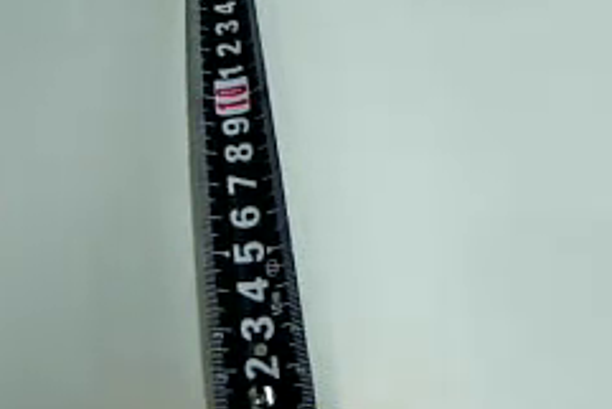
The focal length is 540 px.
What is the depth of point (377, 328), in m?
0.14
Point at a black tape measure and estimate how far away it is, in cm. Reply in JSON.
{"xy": [262, 402], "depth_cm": 11.6}
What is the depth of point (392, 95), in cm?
17.5
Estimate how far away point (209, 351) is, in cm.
12.3
